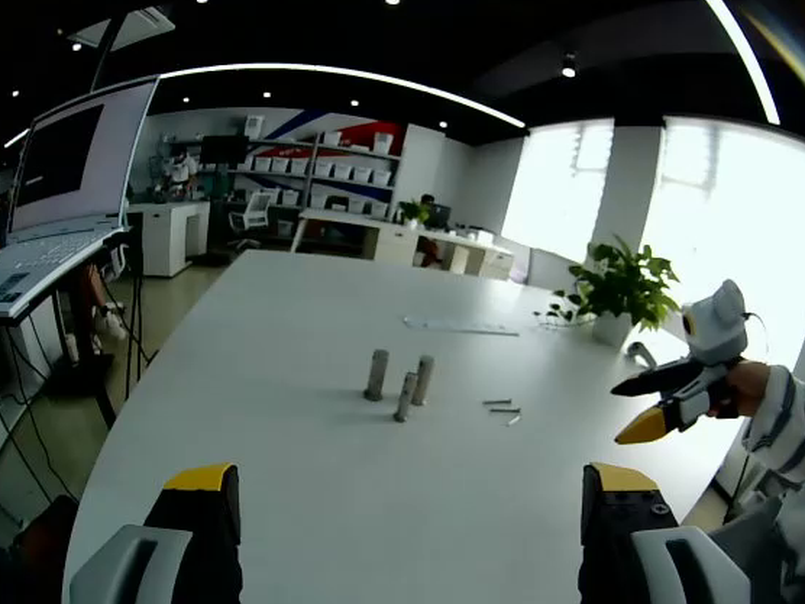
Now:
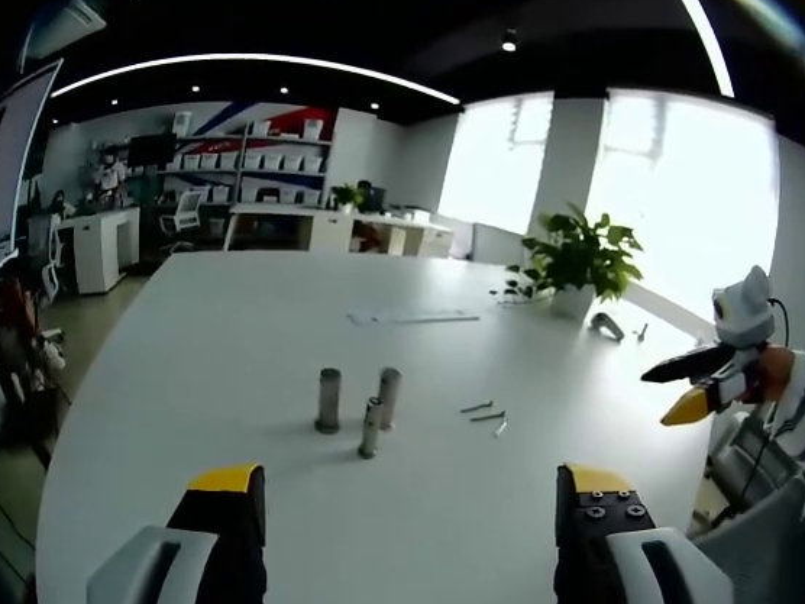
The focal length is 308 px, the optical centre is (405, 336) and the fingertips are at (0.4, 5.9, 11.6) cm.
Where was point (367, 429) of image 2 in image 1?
[402, 398]
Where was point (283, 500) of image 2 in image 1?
[323, 448]
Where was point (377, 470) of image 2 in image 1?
[407, 433]
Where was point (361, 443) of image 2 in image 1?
[396, 410]
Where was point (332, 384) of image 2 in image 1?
[381, 362]
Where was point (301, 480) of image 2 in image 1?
[343, 432]
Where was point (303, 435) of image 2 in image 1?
[351, 399]
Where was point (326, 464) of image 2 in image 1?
[367, 422]
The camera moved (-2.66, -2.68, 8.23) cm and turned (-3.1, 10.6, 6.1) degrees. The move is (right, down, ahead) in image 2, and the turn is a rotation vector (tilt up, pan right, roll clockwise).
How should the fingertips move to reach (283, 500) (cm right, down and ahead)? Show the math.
Match in image 1: (323, 448)
Lens distortion: too large to triangulate
Estimated depth ≈ 20.4 cm
Right of the camera ≈ -9.7 cm
Down from the camera ≈ 13.0 cm
Offset = (right, down, depth) − fingertips = (-9.7, 13.0, 20.4) − (0.4, 5.9, 11.6) = (-10.1, 7.1, 8.8) cm
Is that point where the fingertips would close? no
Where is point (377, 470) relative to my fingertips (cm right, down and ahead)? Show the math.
Match in image 1: (407, 433)
Lens distortion: too large to triangulate
Estimated depth ≈ 25.8 cm
Right of the camera ≈ -2.6 cm
Down from the camera ≈ 12.1 cm
Offset = (right, down, depth) − fingertips = (-2.6, 12.1, 25.8) − (0.4, 5.9, 11.6) = (-3.0, 6.2, 14.2) cm
Is that point where the fingertips would close? no
